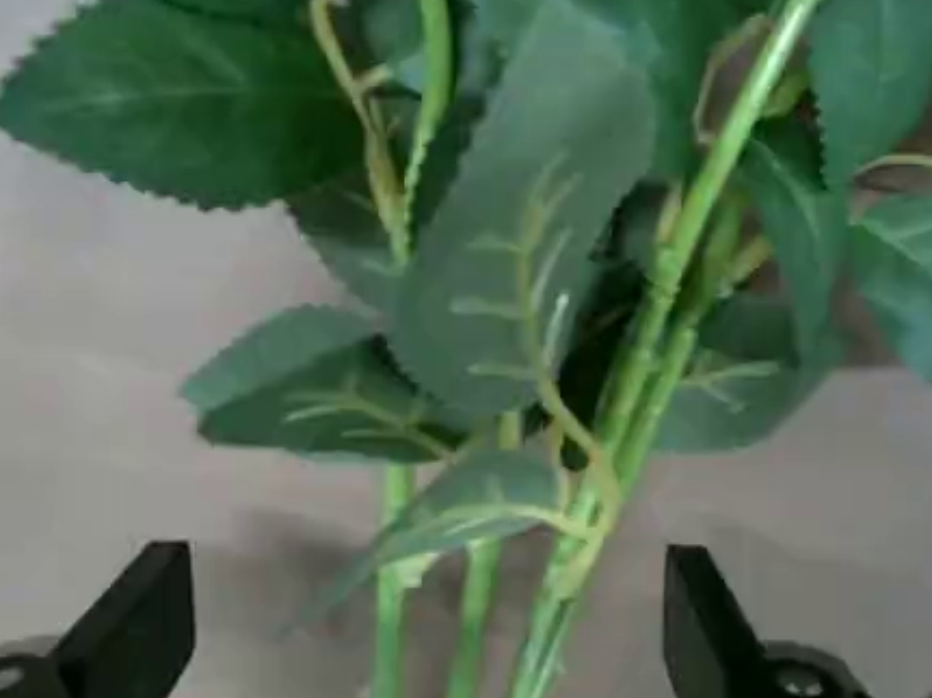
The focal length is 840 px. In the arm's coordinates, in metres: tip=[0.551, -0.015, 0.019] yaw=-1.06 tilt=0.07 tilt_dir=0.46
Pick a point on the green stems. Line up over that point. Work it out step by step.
Green stems: at (470, 653)
Where the gripper would land: (432, 560)
Error right in the image ≈ 0.007 m
Error up in the image ≈ -0.026 m
Image right, in the arm's axes = (cos(yaw), sin(yaw)) = (cos(-1.06), sin(-1.06)) = (0.489, -0.872)
Image up, in the arm's axes = (-sin(yaw), cos(yaw)) = (0.872, 0.489)
Move = error right * image right + error up * image up = 0.007 * (0.489, -0.872) + (-0.026) * (0.872, 0.489) = (-0.019, -0.019) m
Goal = tip + move = (0.551, -0.015) + (-0.019, -0.019) = (0.532, -0.034) m
Distance to move = sqrt((-0.019)^2 + (-0.019)^2) = 0.027 m
Lined up before the move (within 0.02 m)? 0.027 >= 0.02, so no
